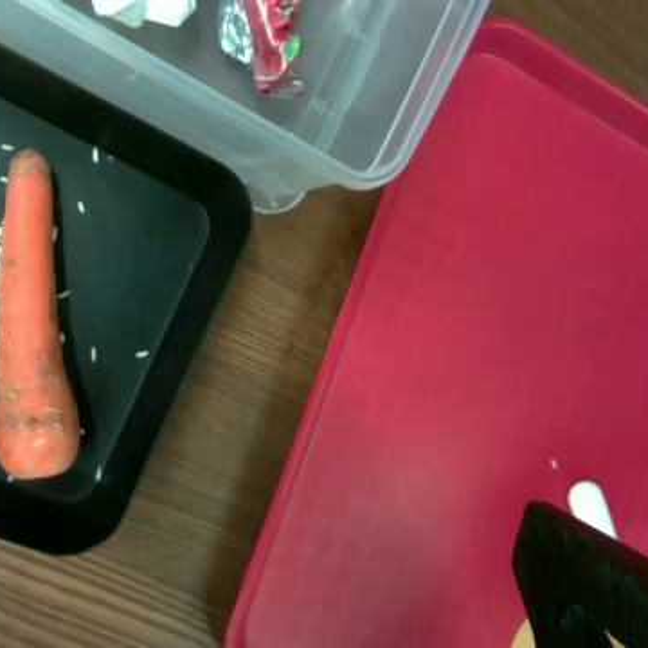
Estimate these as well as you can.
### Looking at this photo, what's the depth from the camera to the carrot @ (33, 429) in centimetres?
24.5 centimeters

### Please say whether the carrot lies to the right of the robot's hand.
nope

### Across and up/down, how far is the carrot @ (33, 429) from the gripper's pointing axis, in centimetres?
left by 8.5 centimeters, down by 7.5 centimeters

